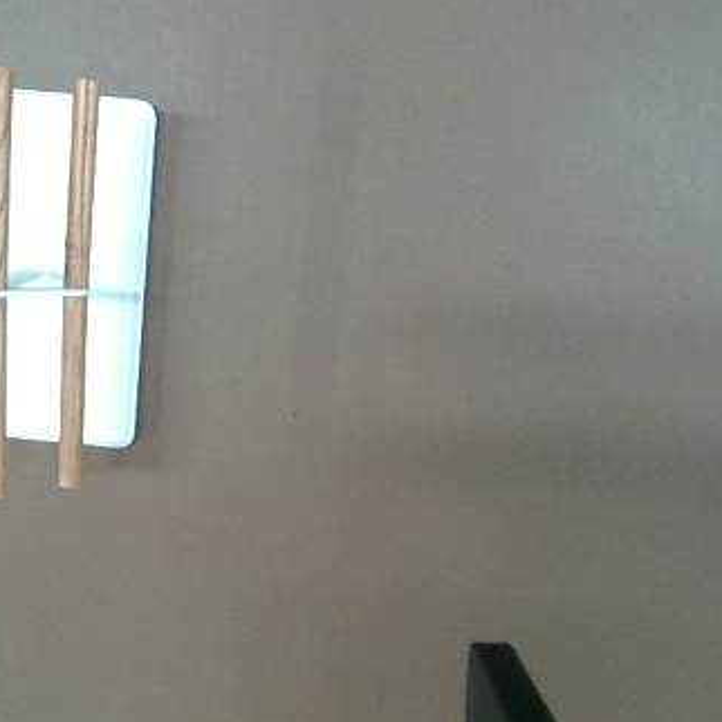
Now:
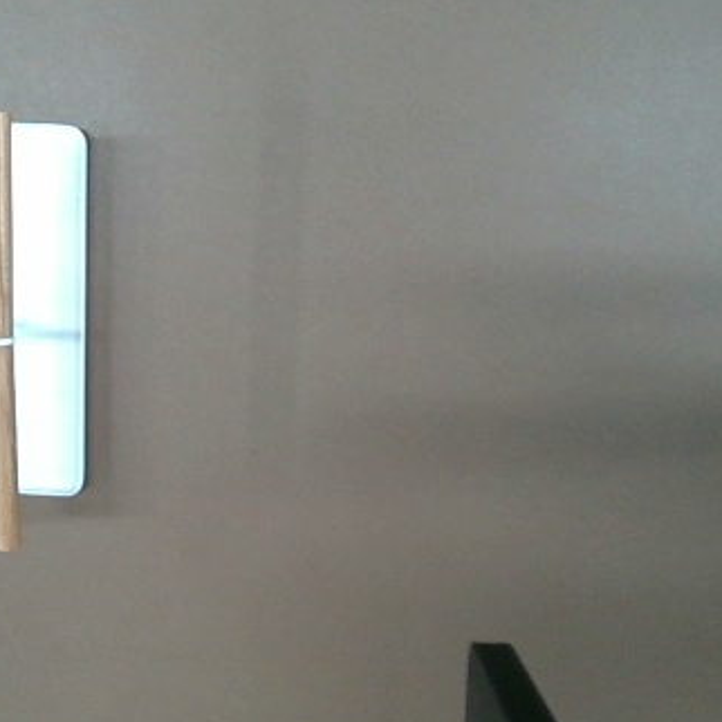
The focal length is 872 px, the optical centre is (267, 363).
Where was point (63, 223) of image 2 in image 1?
[131, 191]
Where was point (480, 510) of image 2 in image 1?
[504, 479]
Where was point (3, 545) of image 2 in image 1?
[66, 482]
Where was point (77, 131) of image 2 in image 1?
[149, 106]
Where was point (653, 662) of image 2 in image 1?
[659, 632]
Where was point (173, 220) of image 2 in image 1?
[233, 194]
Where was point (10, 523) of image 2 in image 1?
[74, 461]
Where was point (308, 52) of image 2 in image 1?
[366, 44]
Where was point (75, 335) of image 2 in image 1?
[134, 297]
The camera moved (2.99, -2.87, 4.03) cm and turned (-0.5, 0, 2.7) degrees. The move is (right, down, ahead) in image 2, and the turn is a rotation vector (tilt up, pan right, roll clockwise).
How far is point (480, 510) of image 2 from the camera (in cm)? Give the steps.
In image 1: (504, 479)
Lens distortion: small
Without the rotation = (504, 479) rotated by (0.5, 0, -2.7) degrees = (509, 460)
Parallax in y = 460 - 510 = -50 px
Pixels from centre = 460 - 363 = 97 px
Depth = (focal length * move down - pixels from centre * move ahead) / parallax = (872 * (-2.87) - 97 * 4.03) / (-50) = (-2502.64 - 390.91) / (-50) = -2893.55 / (-50) = 57.9 cm
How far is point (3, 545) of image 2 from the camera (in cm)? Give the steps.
In image 1: (66, 482)
Lens distortion: small
Without the rotation = (66, 482) rotated by (0.5, 0, -2.7) degrees = (72, 484)
Parallax in x = 72 - 3 = 69 px
Pixels from centre = 72 - 267 = -195 px
Depth = (focal length * move right - pixels from centre * move ahead) / parallax = (872 * 2.99 - (-195) * 4.03) / 69 = (2607.28 - (-785.85)) / 69 = 3393.13 / 69 = 49.2 cm
